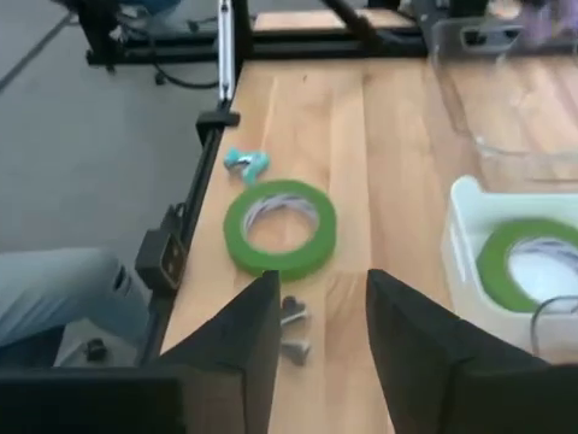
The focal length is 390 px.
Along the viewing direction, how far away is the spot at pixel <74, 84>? About 2348mm
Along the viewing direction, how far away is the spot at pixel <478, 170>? About 472mm
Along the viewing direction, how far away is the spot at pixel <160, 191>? About 1701mm
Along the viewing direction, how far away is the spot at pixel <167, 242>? About 371mm
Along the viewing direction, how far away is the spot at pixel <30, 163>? About 1899mm
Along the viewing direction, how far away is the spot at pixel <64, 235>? About 1582mm
